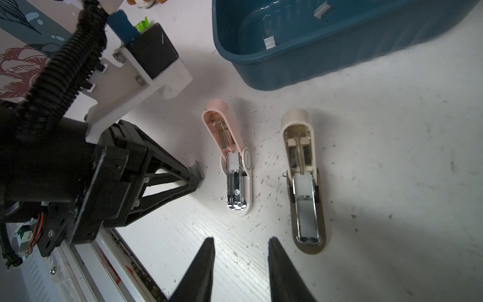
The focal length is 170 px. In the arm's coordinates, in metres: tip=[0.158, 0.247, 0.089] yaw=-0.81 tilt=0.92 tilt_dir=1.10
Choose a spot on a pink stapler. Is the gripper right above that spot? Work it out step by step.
Pink stapler: pixel (236, 167)
Where the gripper would land: (271, 235)
Error right in the picture ≈ -0.026 m
Error up in the picture ≈ 0.059 m
Picture right, in the arm's axes = (cos(yaw), sin(yaw)) = (cos(-0.81), sin(-0.81)) = (0.689, -0.724)
Picture up, in the arm's axes = (-sin(yaw), cos(yaw)) = (0.724, 0.689)
Move = error right · picture right + error up · picture up = -0.026 · (0.689, -0.724) + 0.059 · (0.724, 0.689) = (0.025, 0.059) m
Goal = tip + move = (0.158, 0.247) + (0.025, 0.059) = (0.183, 0.306) m
Length of the move = √(0.025² + 0.059²) = 0.064 m
Lined up (within 0.02 m)? 0.064 ≥ 0.02, so no
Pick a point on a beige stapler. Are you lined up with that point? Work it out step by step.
Beige stapler: pixel (304, 183)
Where the gripper would land: (271, 235)
Error right in the picture ≈ 0.037 m
Error up in the picture ≈ 0.040 m
Picture right, in the arm's axes = (cos(yaw), sin(yaw)) = (cos(-0.81), sin(-0.81)) = (0.689, -0.724)
Picture up, in the arm's axes = (-sin(yaw), cos(yaw)) = (0.724, 0.689)
Move = error right · picture right + error up · picture up = 0.037 · (0.689, -0.724) + 0.040 · (0.724, 0.689) = (0.054, 0.001) m
Goal = tip + move = (0.158, 0.247) + (0.054, 0.001) = (0.212, 0.248) m
Length of the move = √(0.054² + 0.001²) = 0.054 m
Lined up (within 0.02 m)? 0.054 ≥ 0.02, so no
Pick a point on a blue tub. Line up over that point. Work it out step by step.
Blue tub: pixel (313, 65)
Where the gripper would land: (271, 235)
Error right in the picture ≈ 0.060 m
Error up in the picture ≈ 0.144 m
Picture right, in the arm's axes = (cos(yaw), sin(yaw)) = (cos(-0.81), sin(-0.81)) = (0.689, -0.724)
Picture up, in the arm's axes = (-sin(yaw), cos(yaw)) = (0.724, 0.689)
Move = error right · picture right + error up · picture up = 0.060 · (0.689, -0.724) + 0.144 · (0.724, 0.689) = (0.146, 0.056) m
Goal = tip + move = (0.158, 0.247) + (0.146, 0.056) = (0.304, 0.303) m
Length of the move = √(0.146² + 0.056²) = 0.156 m
Lined up to begin with (within 0.02 m)? 0.156 ≥ 0.02, so no
